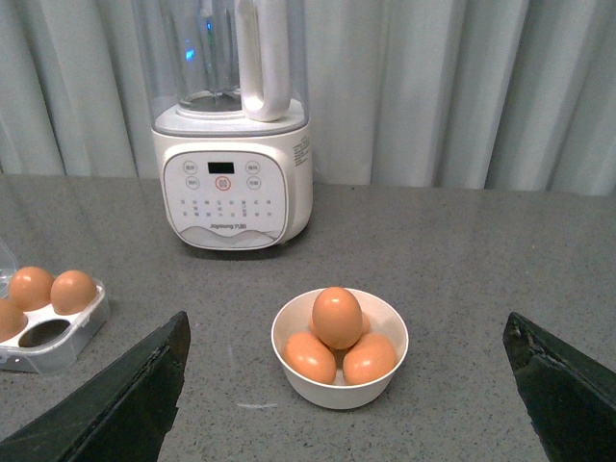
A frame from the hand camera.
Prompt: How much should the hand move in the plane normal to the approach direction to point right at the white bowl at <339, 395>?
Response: 0.016 meters right; 0.188 meters down

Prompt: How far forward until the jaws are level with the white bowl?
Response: Around 0.121 meters

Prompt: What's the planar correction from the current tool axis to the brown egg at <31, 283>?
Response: 0.290 meters left; 0.164 meters down

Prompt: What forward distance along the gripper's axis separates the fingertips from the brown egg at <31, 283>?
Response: Around 0.232 meters

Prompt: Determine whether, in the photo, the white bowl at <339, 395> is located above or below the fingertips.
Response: Below

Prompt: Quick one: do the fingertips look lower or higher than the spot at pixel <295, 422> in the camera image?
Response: Higher

